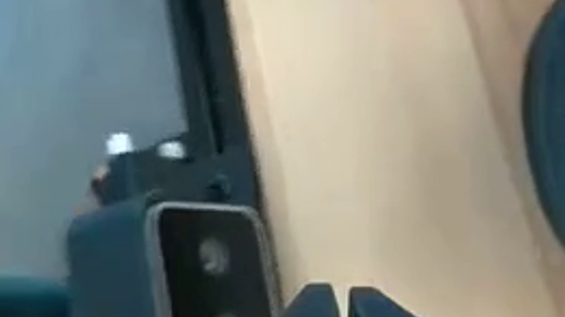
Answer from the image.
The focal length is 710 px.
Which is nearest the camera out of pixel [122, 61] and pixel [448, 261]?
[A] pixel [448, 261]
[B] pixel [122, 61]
A

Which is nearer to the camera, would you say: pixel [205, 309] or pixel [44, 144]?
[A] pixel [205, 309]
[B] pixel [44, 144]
A

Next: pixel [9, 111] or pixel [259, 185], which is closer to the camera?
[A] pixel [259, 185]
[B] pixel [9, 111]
A

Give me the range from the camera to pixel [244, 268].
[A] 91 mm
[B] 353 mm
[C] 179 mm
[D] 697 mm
C

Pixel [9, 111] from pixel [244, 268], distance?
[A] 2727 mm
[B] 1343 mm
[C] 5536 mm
B

